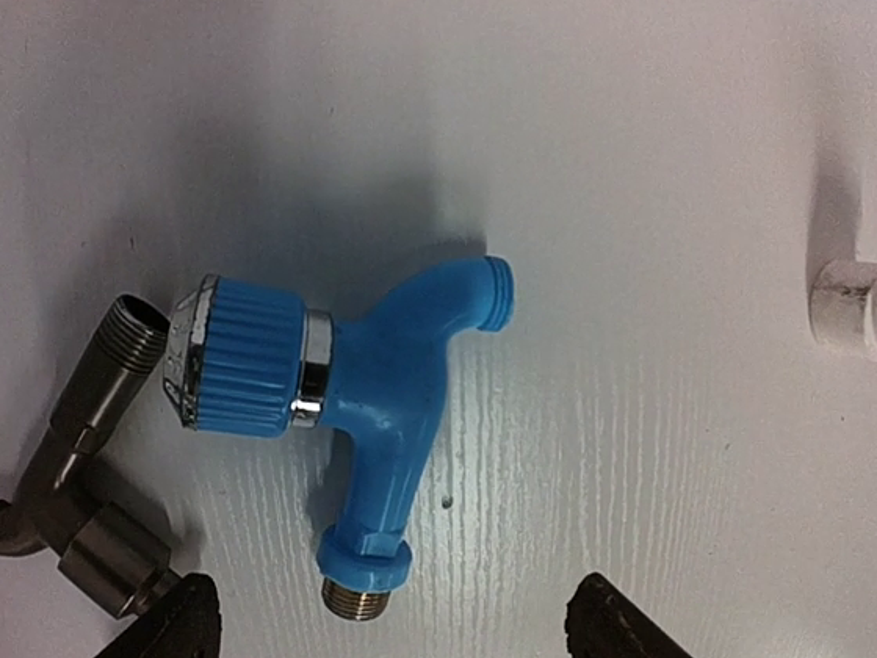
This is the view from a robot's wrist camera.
the blue faucet located at (259, 364) offset from fingertips: left: 3.1 cm, up: 3.2 cm, forward: 3.6 cm
forward reach from the gripper tips to the white tee pipe fitting located at (860, 300): 7.2 cm
the white tee pipe fitting located at (860, 300) lateral position vs fingertips: right: 16.6 cm
